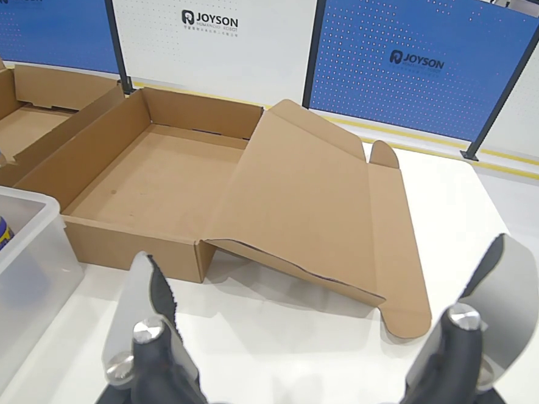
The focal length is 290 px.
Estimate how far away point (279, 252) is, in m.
0.299
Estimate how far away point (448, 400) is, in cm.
6.5
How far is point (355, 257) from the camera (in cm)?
35.3
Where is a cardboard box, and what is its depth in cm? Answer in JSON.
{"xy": [176, 176], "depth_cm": 43.3}
